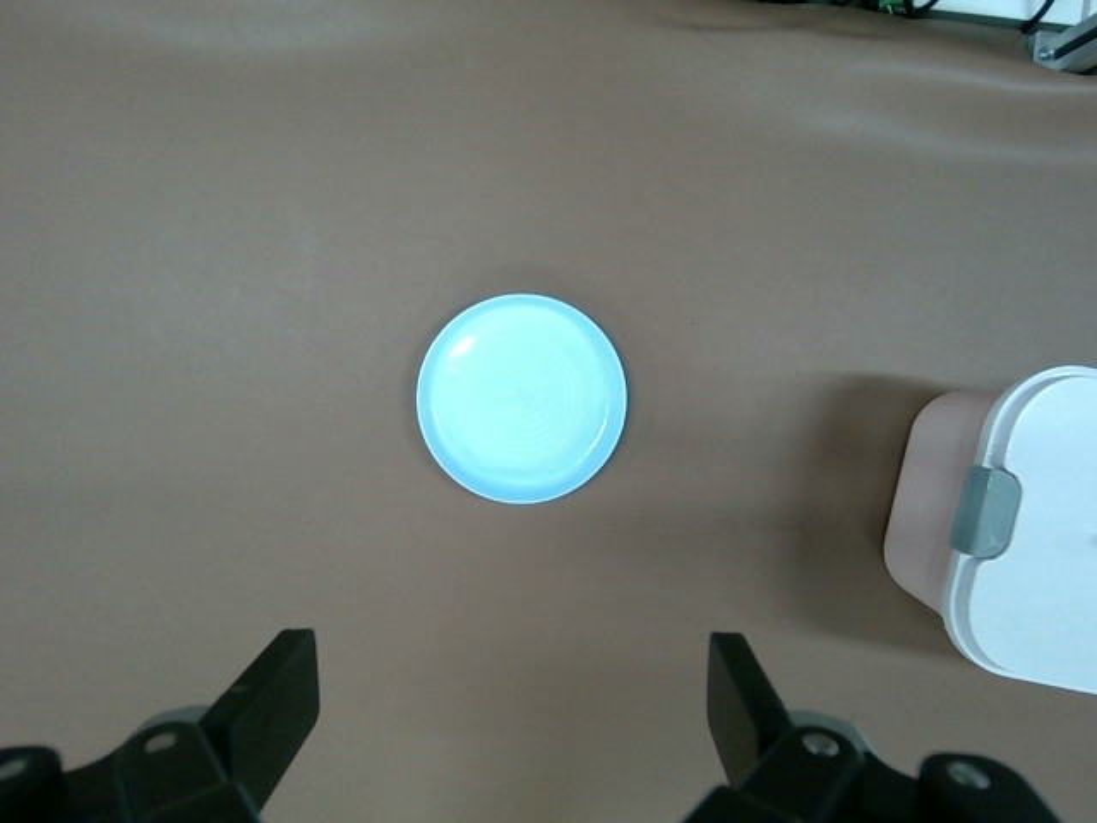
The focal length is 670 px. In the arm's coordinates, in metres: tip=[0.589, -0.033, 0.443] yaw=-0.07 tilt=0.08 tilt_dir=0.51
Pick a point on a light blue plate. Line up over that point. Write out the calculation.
Light blue plate: at (523, 398)
Where the gripper would land: (511, 465)
Gap right in the image ≈ 0.013 m
Gap up in the image ≈ 0.061 m
Image right, in the arm's axes = (cos(yaw), sin(yaw)) = (cos(-0.07), sin(-0.07)) = (0.998, -0.070)
Image up, in the arm's axes = (-sin(yaw), cos(yaw)) = (0.070, 0.998)
Move = gap right × image right + gap up × image up = 0.013 × (0.998, -0.070) + 0.061 × (0.070, 0.998) = (0.017, 0.060) m
Goal = tip + move = (0.589, -0.033) + (0.017, 0.060) = (0.606, 0.027) m
Length of the move = √(0.017² + 0.060²) = 0.062 m
Lined up before moving (within 0.02 m)? 0.062 ≥ 0.02, so no
